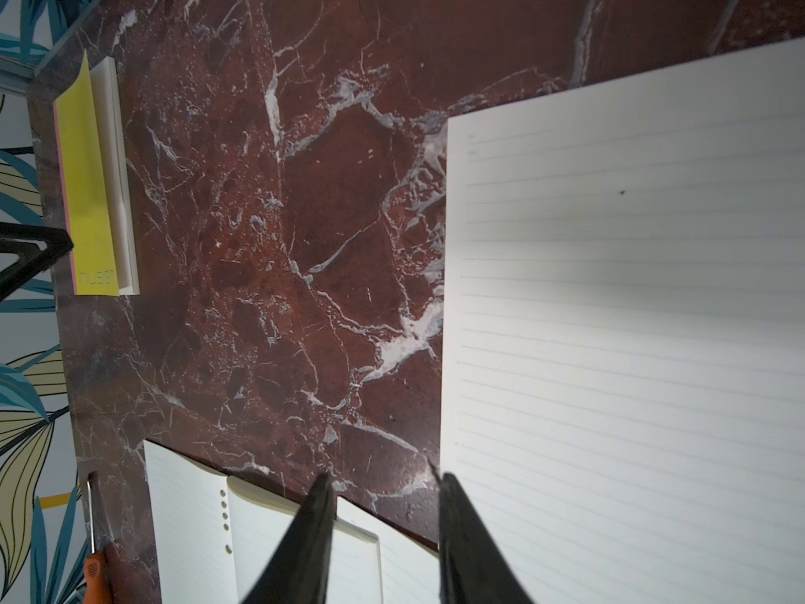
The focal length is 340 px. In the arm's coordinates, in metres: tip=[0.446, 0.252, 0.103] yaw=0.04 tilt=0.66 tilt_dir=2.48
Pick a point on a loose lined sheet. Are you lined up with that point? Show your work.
Loose lined sheet: pixel (665, 314)
Going straight down, the gripper lands at: (473, 399)
Error right in the picture ≈ 0.072 m
Error up in the picture ≈ 0.044 m
Picture right, in the arm's axes = (cos(yaw), sin(yaw)) = (cos(0.04), sin(0.04)) = (0.999, 0.040)
Picture up, in the arm's axes = (-sin(yaw), cos(yaw)) = (-0.040, 0.999)
Move = error right · picture right + error up · picture up = 0.072 · (0.999, 0.040) + 0.044 · (-0.040, 0.999) = (0.070, 0.047) m
Goal = tip + move = (0.446, 0.252) + (0.070, 0.047) = (0.516, 0.299) m
Distance to move = √(0.070² + 0.047²) = 0.084 m
Lined up (within 0.02 m)? 0.084 ≥ 0.02, so no
